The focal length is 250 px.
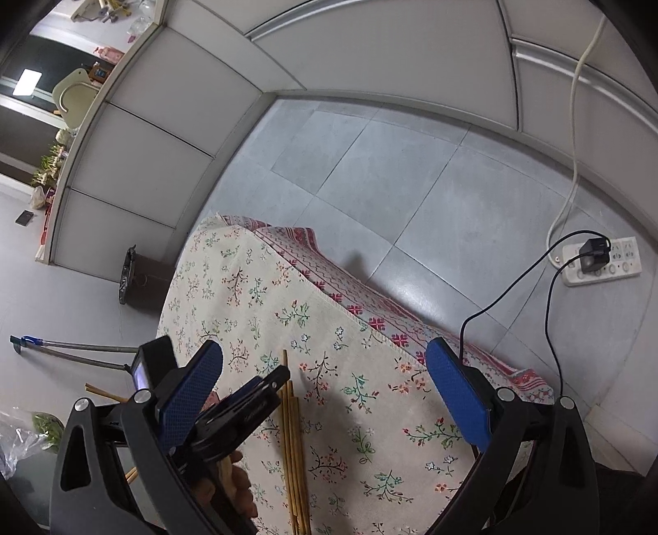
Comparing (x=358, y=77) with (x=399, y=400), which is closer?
(x=399, y=400)

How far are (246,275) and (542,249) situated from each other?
0.533 meters

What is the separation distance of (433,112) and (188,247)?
2.322 ft

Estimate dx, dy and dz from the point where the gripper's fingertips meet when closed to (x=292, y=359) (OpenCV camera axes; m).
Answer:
(-0.040, 0.067, 0.159)

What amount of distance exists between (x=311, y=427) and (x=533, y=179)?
0.598 metres

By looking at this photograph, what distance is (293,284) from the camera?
0.306 metres

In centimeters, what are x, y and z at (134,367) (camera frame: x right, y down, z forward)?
(-17.9, 8.9, 17.6)

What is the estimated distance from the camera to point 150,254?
1.097 meters

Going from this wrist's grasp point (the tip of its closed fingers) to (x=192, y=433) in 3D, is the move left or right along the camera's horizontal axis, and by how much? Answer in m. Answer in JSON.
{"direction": "left", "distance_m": 0.094}

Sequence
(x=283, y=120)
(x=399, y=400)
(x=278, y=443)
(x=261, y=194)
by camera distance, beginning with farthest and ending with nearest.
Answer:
(x=283, y=120), (x=261, y=194), (x=278, y=443), (x=399, y=400)

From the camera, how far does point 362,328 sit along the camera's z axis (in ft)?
0.792

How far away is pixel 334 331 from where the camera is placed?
0.851 ft

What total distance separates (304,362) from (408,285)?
12.04 inches

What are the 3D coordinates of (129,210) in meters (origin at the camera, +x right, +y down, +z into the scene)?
(-0.917, -0.289, 0.904)

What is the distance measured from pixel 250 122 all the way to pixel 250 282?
1.057m

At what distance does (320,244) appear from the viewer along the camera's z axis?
662 millimetres

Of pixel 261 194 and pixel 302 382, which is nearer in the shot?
pixel 302 382

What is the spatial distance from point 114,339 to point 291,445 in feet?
3.250

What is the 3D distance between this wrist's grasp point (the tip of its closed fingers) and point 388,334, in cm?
12.0

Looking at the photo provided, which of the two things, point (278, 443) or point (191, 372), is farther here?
point (278, 443)

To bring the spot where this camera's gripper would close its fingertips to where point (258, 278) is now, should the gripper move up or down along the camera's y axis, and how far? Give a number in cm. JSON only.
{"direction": "up", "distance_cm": 2.7}

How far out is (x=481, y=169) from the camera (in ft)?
1.459

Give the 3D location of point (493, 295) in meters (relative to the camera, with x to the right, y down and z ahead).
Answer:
(0.312, 0.044, 0.392)

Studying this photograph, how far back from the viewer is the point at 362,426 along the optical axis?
0.217 metres

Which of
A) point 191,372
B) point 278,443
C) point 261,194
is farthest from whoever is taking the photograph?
point 261,194

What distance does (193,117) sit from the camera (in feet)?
2.856

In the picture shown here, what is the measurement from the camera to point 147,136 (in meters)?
0.782
